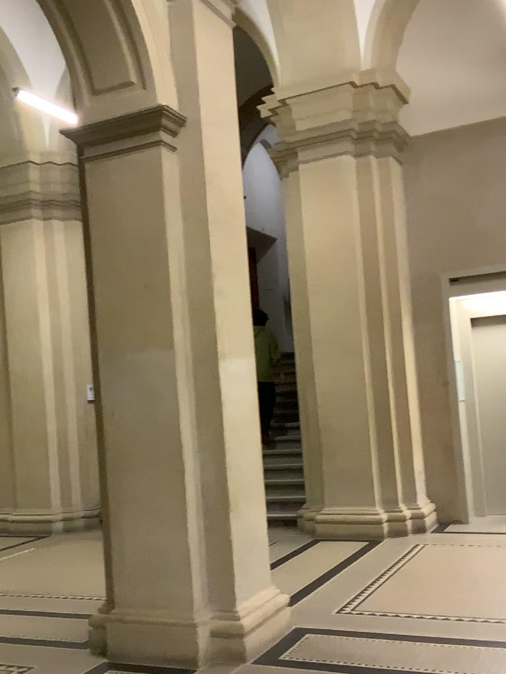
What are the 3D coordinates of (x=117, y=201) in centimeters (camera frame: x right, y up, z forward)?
(-81, 80, 469)

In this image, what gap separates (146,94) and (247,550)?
279 cm

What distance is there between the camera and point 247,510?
478 cm

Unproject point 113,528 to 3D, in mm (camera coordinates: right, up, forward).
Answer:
(-828, -1139, 4632)

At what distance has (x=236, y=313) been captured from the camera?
16.4 ft

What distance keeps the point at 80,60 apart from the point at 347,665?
3.79 metres

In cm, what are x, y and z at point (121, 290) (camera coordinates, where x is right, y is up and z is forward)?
(-78, 27, 465)

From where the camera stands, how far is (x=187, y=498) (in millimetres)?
4558

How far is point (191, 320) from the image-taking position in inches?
187

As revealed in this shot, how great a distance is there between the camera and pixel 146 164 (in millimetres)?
4710

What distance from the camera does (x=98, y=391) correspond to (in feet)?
15.1

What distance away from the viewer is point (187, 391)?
468 centimetres

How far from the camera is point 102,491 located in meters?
4.63

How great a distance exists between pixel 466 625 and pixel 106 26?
406 cm

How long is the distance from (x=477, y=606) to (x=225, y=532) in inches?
65.6

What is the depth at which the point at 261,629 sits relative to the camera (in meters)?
4.77
